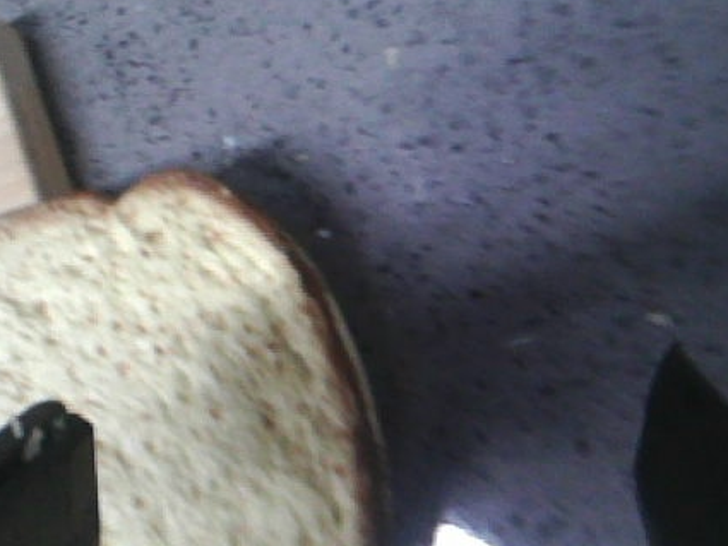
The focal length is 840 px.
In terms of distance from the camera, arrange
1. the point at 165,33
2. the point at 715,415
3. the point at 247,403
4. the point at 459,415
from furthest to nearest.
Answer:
the point at 165,33 > the point at 459,415 > the point at 247,403 > the point at 715,415

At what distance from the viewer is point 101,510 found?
0.17 m

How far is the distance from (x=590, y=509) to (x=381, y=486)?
4.4cm

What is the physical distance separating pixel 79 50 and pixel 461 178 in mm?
104

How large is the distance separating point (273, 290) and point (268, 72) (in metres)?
0.06

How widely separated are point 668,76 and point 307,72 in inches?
3.11

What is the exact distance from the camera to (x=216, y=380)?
0.526 feet

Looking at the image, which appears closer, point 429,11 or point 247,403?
point 247,403

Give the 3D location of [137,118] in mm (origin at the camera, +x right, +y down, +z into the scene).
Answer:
(-56, -38, 204)

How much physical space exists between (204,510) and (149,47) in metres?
0.11

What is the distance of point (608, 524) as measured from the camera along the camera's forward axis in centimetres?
17.0

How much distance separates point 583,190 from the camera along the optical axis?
0.17 m

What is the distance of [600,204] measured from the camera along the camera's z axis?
0.17 metres

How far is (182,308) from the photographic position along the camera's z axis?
16.3cm

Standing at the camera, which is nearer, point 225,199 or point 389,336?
point 225,199

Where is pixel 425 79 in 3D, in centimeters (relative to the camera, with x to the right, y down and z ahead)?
(1.4, -4.3, 18.6)

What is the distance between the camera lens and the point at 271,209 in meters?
0.19

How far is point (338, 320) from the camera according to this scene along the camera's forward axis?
0.533 ft

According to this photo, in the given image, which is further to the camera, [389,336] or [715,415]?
[389,336]

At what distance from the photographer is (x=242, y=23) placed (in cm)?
19.8

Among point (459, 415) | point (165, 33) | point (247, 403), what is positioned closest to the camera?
point (247, 403)

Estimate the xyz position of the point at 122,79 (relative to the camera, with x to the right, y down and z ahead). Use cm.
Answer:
(-6.0, -4.8, 20.6)

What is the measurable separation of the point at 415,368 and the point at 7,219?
0.301 ft
